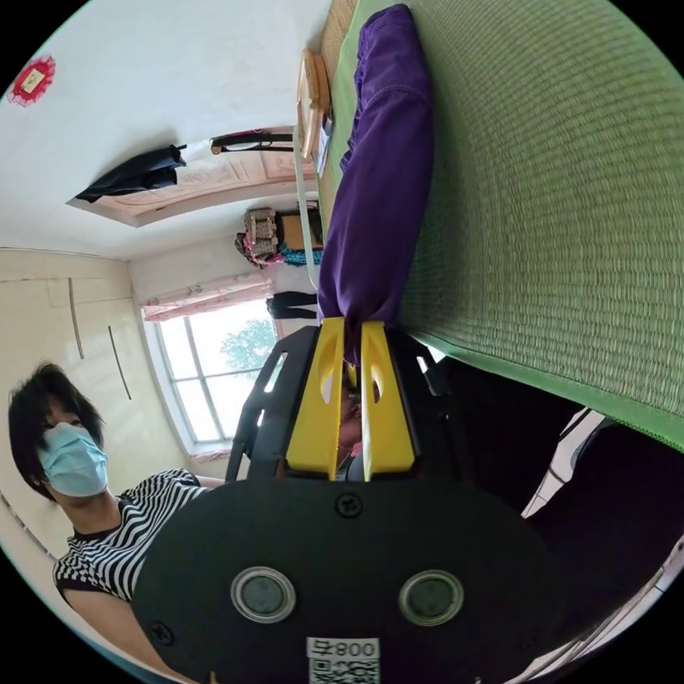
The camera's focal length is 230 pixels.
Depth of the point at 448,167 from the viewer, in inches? 9.0 in
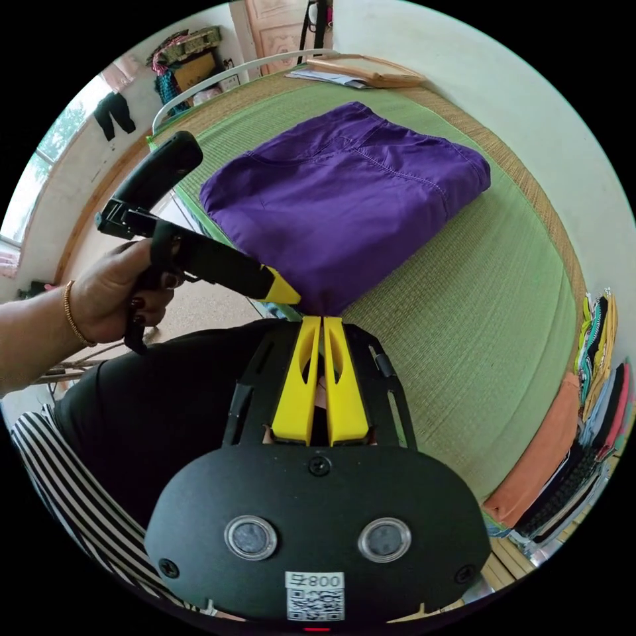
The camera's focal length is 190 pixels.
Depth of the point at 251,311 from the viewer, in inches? 41.7 in
